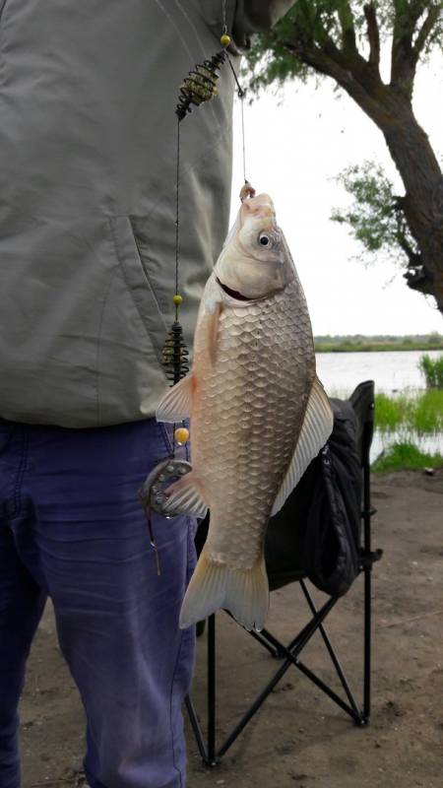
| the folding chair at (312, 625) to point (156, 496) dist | 1.01 meters. |
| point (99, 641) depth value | 1.49 meters. |
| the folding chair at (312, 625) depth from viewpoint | 2.32 meters. |
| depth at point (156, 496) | 1.40 meters. |
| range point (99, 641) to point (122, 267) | 0.48 meters. |
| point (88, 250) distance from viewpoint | 1.46 meters. |
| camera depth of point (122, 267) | 1.47 meters. |
